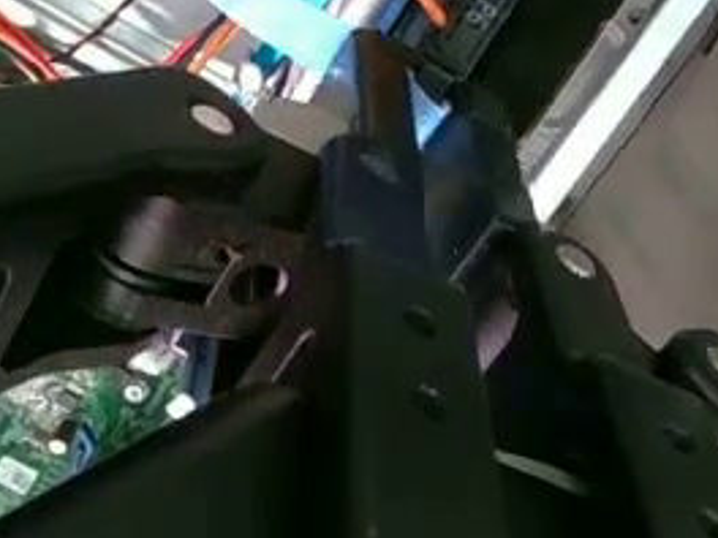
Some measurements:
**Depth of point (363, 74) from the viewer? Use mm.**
138 mm

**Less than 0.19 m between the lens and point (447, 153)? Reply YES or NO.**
YES

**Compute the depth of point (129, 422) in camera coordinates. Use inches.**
13.9 in

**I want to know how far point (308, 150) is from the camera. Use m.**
0.120 m

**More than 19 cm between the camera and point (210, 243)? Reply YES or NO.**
NO

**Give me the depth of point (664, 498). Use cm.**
8.7 cm

